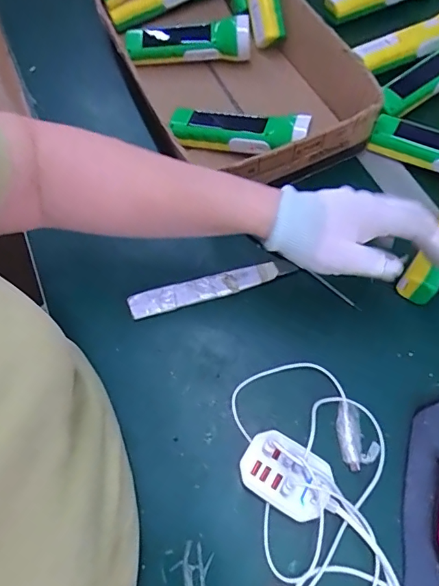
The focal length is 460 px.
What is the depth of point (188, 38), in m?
0.599
